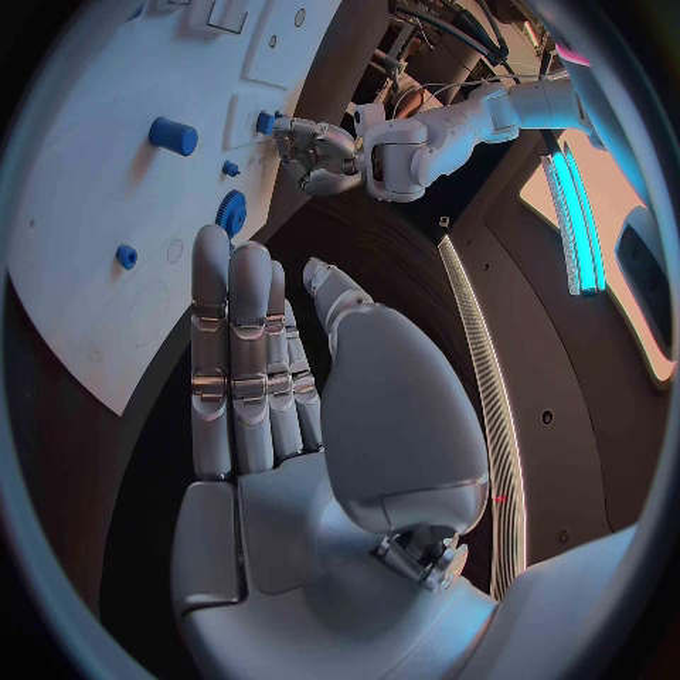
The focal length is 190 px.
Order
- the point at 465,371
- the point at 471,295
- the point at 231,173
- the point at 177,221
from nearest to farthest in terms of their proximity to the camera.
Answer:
the point at 177,221 → the point at 231,173 → the point at 465,371 → the point at 471,295

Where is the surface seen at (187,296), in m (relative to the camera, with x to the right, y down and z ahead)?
(-0.202, -0.047, 0.213)

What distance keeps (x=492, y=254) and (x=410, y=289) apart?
1273 mm

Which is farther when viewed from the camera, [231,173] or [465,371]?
[465,371]

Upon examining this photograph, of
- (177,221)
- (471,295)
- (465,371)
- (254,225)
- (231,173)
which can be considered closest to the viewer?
(177,221)

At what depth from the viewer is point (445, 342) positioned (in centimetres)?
158.3

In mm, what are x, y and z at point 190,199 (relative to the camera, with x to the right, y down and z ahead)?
(-149, -116, 142)

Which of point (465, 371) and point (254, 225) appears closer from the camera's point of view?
point (254, 225)

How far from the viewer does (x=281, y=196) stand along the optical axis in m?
0.421

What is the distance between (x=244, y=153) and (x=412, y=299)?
1.585 m

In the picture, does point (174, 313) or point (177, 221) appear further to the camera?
point (174, 313)

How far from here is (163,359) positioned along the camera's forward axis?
8.55 inches

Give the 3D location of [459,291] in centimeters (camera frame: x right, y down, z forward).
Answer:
(165.7, -51.7, 218.5)

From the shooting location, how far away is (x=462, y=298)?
211.0 centimetres

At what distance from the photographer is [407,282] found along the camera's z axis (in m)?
1.628

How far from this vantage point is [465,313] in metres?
1.996

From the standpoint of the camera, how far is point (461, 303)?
210.4cm

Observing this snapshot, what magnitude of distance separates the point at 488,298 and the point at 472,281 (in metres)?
0.380

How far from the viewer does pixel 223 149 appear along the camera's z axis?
0.483ft

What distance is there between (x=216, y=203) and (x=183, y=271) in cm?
7.9

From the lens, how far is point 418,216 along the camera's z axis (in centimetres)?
260.5

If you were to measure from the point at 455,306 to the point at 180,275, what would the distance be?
101.38 inches

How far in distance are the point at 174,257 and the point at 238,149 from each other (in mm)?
129
